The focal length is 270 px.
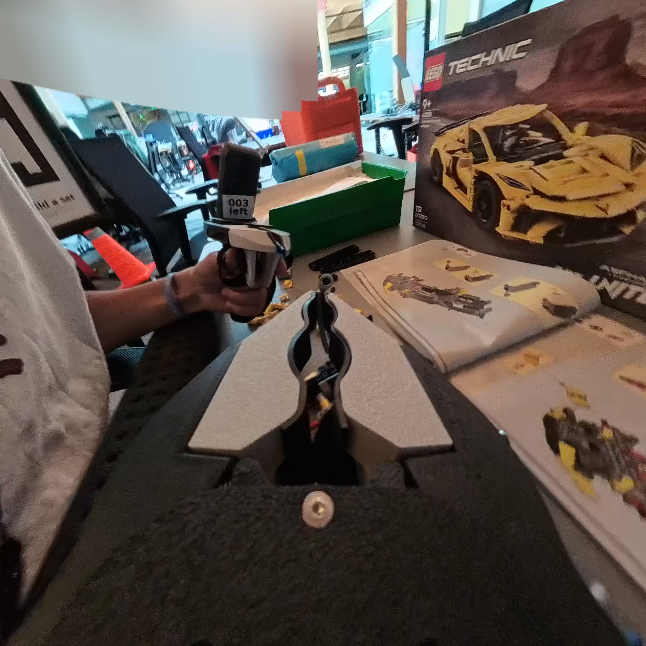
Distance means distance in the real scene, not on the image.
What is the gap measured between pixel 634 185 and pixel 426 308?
0.21 meters

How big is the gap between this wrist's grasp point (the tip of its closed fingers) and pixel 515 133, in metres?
0.36

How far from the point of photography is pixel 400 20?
3.92 metres

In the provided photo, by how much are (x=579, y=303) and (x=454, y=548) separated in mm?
342

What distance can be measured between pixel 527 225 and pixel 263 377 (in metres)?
0.41

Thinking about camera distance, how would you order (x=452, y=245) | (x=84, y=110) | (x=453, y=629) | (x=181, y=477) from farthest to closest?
(x=84, y=110), (x=452, y=245), (x=181, y=477), (x=453, y=629)

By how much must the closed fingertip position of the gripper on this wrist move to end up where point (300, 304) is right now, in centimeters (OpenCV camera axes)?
(-0.9, 0.7, -3.3)

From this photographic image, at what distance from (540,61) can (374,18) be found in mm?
6460

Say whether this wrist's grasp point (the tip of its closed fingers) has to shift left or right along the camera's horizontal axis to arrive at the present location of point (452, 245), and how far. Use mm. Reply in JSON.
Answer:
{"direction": "right", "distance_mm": 224}

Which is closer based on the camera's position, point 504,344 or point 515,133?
point 504,344

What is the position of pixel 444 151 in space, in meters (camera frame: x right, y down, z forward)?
(0.192, -0.270, 0.426)

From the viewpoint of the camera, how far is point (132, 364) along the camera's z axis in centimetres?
41.1

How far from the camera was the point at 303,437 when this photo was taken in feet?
0.77

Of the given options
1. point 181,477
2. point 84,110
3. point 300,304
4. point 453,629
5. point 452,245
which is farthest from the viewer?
point 84,110

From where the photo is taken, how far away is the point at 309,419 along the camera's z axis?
24.9 centimetres

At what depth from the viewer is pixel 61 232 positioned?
1.694ft

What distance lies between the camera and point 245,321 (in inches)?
14.04

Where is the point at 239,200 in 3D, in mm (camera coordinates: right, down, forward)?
(-104, -152, 336)

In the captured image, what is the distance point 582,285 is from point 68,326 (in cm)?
53.5

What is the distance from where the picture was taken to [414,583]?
0.04 metres

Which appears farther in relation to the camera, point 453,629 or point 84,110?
point 84,110

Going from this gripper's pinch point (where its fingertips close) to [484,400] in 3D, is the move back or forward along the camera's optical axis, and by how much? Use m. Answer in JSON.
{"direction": "forward", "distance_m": 0.084}

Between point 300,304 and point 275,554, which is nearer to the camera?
point 275,554

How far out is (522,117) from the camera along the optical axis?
312mm

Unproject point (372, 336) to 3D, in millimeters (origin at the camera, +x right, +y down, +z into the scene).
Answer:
(18, 5, 100)

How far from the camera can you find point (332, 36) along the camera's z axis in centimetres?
472.5

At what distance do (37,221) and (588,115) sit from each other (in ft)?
1.77
